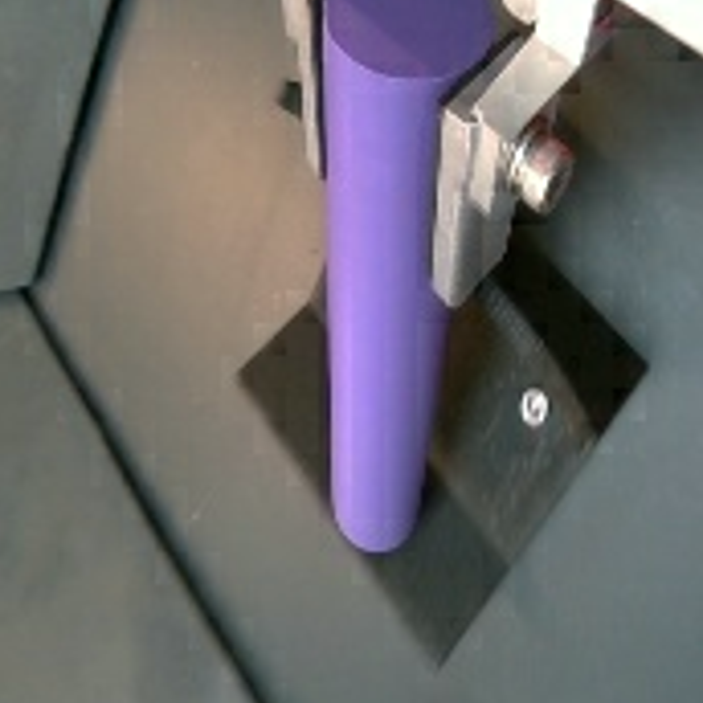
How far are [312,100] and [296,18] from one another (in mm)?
14

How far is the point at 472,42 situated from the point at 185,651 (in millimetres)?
296

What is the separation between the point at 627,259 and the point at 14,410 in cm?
35.1

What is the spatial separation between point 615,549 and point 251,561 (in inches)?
7.20

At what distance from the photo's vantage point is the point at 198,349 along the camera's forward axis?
337 millimetres

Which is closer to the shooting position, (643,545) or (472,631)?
(643,545)

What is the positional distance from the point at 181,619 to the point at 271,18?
9.26 inches

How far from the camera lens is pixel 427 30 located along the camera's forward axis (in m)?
0.120

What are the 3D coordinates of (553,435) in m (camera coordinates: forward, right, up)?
(0.229, 0.073, -0.023)

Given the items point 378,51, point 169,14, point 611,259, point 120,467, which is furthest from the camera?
point 120,467

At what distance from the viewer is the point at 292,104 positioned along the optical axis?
196 mm

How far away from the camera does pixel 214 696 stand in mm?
333

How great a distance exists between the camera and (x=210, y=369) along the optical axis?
0.334 metres

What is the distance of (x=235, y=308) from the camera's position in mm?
319

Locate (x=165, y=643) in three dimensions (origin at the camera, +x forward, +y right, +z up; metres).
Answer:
(0.343, -0.098, -0.116)

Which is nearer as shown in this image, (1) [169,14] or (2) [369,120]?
(2) [369,120]

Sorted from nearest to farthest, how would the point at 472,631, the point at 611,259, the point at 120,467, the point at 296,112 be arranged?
the point at 296,112, the point at 611,259, the point at 472,631, the point at 120,467

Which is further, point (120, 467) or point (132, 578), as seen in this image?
point (120, 467)

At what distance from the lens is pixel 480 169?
11.1cm

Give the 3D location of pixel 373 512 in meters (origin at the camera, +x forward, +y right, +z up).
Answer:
(0.217, 0.008, -0.041)

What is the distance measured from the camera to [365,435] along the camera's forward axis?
0.618 feet

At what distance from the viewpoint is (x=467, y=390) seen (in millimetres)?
246

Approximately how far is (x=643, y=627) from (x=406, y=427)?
0.113 metres
